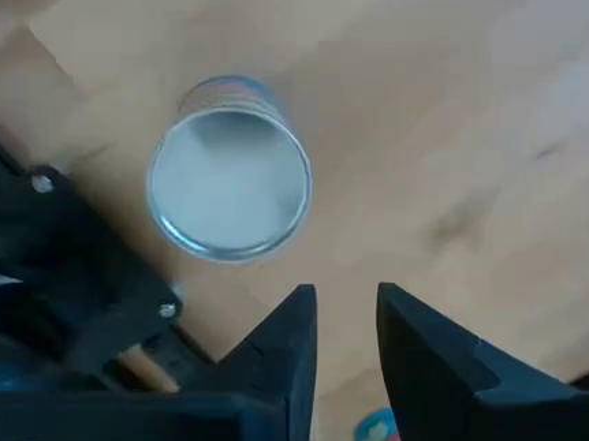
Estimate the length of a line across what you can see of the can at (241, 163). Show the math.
Physical size ~ 6.8 cm
Endpoints: (152, 214), (294, 134)
Size in the image = sqrt((294 - 152)**2 + (214 - 134)**2) = 163 px
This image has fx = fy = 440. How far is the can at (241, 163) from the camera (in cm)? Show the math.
Depth = focal length * physical size / size in the image = 440 * 6.8 / 163 = 18.4 cm
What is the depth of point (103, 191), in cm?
27.8
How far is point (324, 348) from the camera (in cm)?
35.7
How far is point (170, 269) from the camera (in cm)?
30.8
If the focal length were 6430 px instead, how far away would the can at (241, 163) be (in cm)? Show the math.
Depth = focal length * physical size / size in the image = 6430 * 6.8 / 163 = 268.2 cm
